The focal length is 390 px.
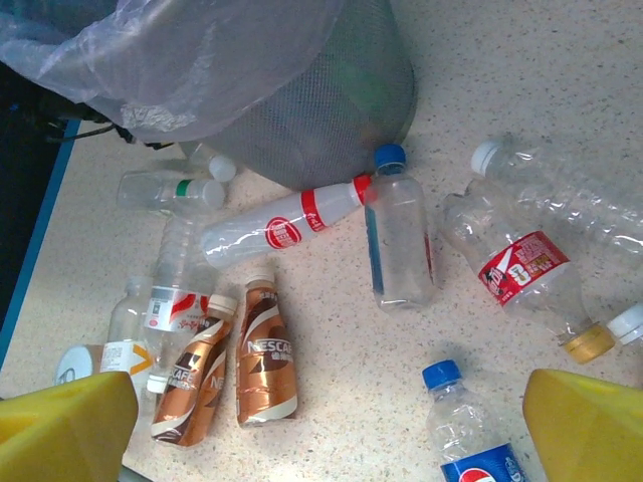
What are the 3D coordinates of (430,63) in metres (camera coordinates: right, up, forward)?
(0.120, 0.203, 0.437)

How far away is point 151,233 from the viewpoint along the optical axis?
1.914 ft

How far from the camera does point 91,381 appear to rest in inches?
3.26

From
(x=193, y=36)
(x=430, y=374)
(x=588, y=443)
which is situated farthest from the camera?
(x=430, y=374)

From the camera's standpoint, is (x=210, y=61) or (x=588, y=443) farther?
(x=210, y=61)

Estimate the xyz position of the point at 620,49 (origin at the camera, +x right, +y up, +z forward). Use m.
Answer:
(0.267, 0.176, 0.350)

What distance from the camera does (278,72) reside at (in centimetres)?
24.7

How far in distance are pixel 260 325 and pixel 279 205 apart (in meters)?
0.128

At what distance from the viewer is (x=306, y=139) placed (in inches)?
13.27

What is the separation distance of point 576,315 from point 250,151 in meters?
0.288

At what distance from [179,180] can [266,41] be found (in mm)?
326

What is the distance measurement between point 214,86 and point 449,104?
27.0cm

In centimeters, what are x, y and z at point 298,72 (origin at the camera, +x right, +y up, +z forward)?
(-1.6, 11.2, 25.5)

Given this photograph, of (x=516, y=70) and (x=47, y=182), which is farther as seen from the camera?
(x=47, y=182)

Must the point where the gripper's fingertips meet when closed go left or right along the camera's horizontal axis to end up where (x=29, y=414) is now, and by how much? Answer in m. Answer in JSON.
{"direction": "left", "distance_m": 0.054}

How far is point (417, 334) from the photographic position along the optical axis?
36.9 cm

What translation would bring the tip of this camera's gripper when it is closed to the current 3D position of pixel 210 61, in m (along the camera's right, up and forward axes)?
(-0.065, 0.139, 0.129)

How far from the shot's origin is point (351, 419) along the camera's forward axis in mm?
378

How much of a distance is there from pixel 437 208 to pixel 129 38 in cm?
29.6

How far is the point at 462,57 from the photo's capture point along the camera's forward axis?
421mm

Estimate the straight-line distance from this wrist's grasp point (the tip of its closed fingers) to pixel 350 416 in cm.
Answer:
31.6

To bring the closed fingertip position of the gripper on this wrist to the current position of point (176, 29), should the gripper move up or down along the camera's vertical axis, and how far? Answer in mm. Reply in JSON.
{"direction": "up", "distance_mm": 146}

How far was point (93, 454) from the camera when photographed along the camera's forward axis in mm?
78

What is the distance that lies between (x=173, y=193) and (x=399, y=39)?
0.325 m

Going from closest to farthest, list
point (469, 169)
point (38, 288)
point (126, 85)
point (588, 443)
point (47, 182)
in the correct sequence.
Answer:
point (588, 443)
point (126, 85)
point (469, 169)
point (38, 288)
point (47, 182)

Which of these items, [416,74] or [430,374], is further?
[416,74]

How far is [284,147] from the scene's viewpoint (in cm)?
33.9
